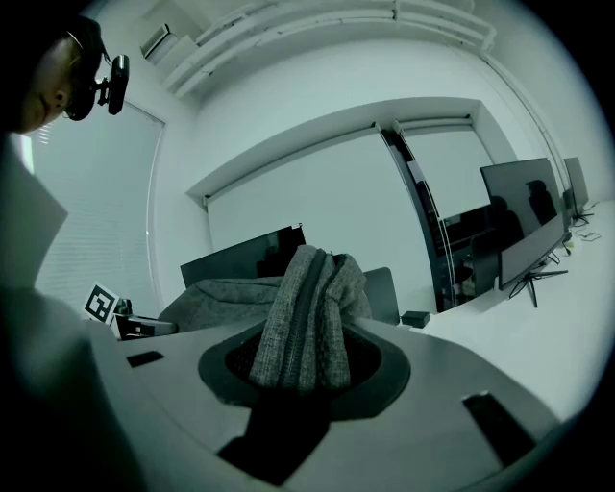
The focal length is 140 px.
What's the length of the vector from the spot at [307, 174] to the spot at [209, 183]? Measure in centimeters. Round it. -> 67 centimeters
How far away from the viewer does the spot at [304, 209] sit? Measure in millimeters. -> 752 millimeters
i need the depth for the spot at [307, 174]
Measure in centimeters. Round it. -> 75 centimeters
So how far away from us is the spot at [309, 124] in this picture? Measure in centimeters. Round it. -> 62 centimeters
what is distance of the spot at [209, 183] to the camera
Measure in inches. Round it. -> 33 inches
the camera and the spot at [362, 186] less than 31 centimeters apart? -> No
